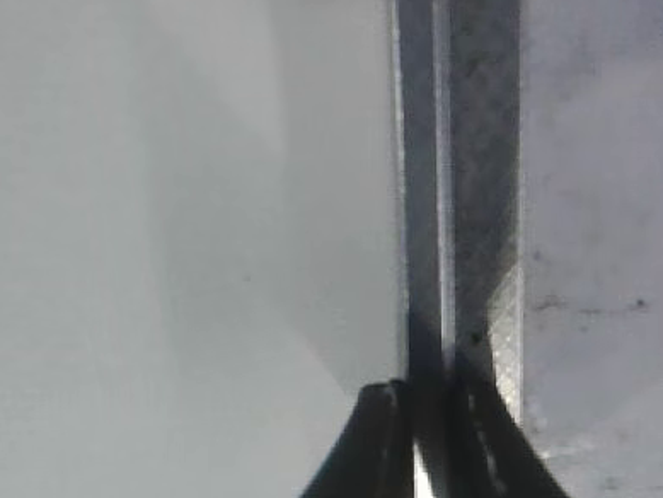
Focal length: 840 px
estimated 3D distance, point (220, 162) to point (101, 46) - 2.0cm.
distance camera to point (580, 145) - 10.6cm.
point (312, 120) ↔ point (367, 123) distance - 0.7cm.
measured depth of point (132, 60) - 11.0cm.
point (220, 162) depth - 11.4cm.
